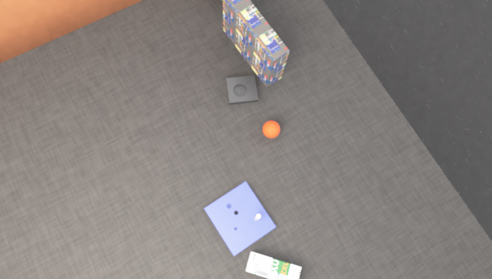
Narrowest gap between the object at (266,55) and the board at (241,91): 0.8 cm
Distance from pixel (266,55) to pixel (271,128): 16.3 cm
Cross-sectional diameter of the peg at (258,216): 0.9 cm
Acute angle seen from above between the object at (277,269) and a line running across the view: 17°
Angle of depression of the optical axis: 74°
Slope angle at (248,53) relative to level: 90°
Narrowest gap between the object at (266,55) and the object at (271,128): 9.3 cm
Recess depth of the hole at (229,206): 0.6 cm
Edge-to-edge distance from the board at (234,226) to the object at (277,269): 1.2 cm
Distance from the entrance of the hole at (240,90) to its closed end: 0.7 cm
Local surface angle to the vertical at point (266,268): 90°
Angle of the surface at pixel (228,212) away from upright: 90°
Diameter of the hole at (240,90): 3.2 cm
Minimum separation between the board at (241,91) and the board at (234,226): 18.8 cm
